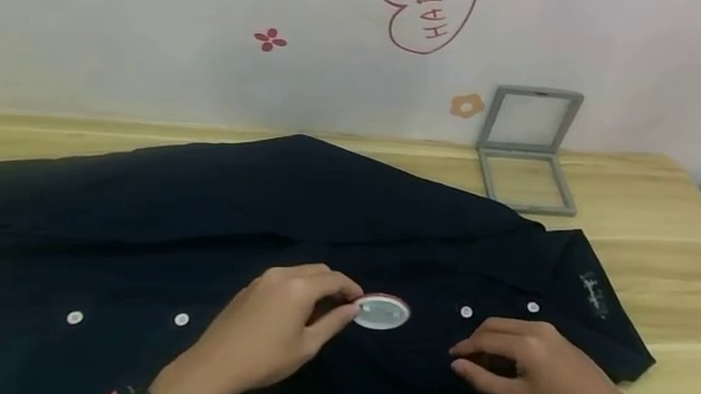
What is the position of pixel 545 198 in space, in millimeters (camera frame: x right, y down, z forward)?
(246, 1, 682)

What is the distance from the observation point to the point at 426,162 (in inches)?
27.44

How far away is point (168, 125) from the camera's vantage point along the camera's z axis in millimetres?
680

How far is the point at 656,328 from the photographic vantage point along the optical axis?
59.4cm

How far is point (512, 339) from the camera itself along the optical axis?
42.2cm

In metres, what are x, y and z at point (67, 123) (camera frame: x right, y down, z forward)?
(-0.342, -0.102, 0.684)

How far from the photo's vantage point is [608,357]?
0.528 m

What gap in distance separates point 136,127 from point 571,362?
555 mm

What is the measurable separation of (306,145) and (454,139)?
0.643 feet

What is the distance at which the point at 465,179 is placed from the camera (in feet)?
2.246

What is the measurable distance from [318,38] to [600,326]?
1.467ft

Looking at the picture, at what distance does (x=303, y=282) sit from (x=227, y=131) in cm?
35.7

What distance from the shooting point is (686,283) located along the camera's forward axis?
637 mm

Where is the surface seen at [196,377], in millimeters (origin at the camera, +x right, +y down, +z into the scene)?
(-91, 119, 349)

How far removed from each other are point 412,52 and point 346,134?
154mm

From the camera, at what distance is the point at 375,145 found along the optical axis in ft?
2.340

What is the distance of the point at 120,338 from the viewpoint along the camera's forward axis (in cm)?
51.1

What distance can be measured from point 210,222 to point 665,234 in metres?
0.542
